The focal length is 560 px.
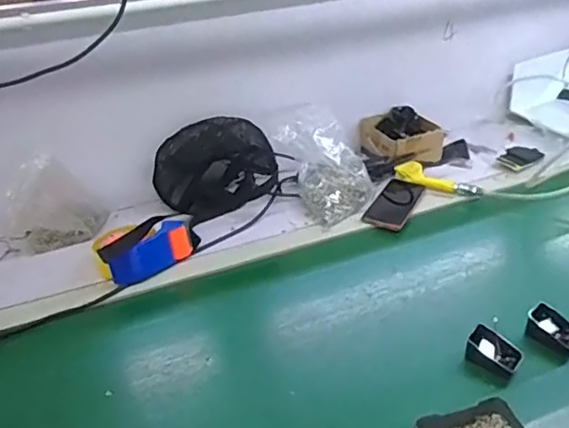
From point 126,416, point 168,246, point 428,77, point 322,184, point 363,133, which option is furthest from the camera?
point 428,77

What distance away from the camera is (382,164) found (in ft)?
3.88

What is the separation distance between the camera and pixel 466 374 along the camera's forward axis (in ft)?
2.43

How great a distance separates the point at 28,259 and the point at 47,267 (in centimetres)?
3.6

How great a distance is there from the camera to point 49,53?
1.02 metres

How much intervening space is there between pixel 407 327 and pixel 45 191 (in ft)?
2.19

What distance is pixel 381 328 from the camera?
0.80 metres

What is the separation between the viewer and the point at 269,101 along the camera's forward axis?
4.839ft

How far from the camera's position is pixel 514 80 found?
138.5 cm

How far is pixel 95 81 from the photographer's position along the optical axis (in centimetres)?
115.3

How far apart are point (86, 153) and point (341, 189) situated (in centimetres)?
60.4

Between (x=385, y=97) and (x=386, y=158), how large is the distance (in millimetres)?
303

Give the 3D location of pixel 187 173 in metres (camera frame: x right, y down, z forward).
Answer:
(-0.197, -0.083, 1.134)

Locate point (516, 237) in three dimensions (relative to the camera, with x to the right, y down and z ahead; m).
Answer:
(0.444, 0.044, 1.074)

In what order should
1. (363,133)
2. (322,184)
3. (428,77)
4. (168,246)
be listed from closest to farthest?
(168,246), (322,184), (363,133), (428,77)

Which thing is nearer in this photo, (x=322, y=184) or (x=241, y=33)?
(x=322, y=184)

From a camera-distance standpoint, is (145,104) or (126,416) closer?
(126,416)

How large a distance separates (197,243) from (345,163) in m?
0.34

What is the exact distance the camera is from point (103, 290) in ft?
2.96

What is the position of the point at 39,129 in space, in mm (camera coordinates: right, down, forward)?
(-500, -173, 1146)

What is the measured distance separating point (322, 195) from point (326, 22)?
49.2 cm

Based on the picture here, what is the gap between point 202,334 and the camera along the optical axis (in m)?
0.81
